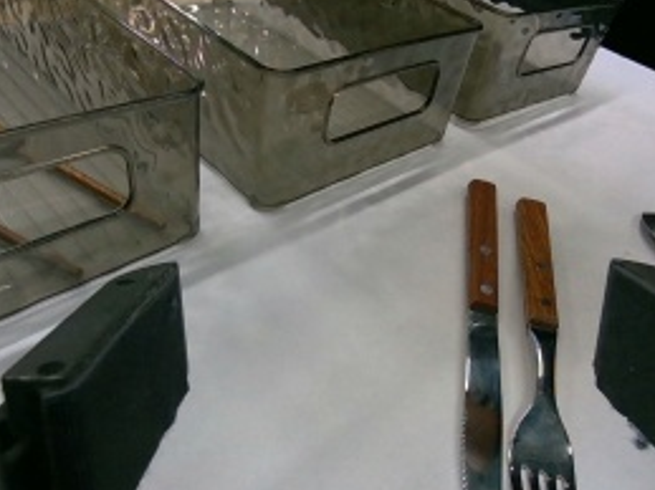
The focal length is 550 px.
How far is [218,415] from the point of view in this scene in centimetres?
19.1

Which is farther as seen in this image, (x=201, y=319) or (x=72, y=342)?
(x=201, y=319)

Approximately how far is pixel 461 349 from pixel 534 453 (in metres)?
0.05

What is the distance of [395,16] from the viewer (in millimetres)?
359

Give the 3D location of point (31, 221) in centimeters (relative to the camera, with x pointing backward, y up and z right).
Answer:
(-24.8, 1.1, -13.1)

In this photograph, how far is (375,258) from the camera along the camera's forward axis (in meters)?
0.26

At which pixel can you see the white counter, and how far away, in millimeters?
[319, 367], 212 millimeters

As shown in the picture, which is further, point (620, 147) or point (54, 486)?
point (620, 147)

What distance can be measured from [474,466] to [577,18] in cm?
32.4

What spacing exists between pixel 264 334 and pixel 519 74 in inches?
10.58

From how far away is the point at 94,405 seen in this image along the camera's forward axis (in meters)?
0.07

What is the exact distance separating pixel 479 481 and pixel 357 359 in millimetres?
62

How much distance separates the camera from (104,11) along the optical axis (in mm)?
247

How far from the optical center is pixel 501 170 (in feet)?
1.12

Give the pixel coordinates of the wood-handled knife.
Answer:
[484,367]

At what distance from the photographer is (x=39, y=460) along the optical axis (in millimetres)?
67

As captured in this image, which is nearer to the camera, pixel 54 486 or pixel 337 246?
pixel 54 486

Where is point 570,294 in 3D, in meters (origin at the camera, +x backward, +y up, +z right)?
(-0.263, -0.024, 0.119)

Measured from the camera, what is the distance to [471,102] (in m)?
0.37
